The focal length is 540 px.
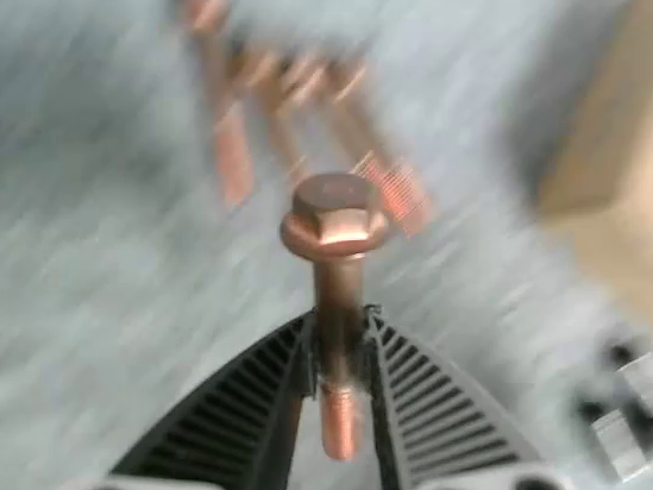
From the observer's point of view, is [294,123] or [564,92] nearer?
[294,123]

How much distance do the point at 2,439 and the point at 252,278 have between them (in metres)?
0.092

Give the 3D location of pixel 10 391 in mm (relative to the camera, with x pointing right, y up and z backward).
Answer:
(-97, -45, -168)

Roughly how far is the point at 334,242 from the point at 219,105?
0.121 m

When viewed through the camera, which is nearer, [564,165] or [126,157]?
[126,157]

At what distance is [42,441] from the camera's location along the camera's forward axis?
0.170 m

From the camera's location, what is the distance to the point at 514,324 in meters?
0.251

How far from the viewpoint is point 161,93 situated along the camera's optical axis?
7.79 inches

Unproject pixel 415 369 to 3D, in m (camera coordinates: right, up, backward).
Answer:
(0.018, -0.025, -0.108)

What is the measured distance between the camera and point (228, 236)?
0.202 metres

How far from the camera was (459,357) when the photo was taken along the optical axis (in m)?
0.236

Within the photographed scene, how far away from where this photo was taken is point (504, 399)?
243 millimetres

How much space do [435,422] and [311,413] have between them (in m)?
0.121

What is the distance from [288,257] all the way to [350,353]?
8.9 cm

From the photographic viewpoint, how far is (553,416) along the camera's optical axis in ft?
0.830

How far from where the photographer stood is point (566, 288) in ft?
0.874

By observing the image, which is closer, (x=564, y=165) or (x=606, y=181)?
(x=606, y=181)
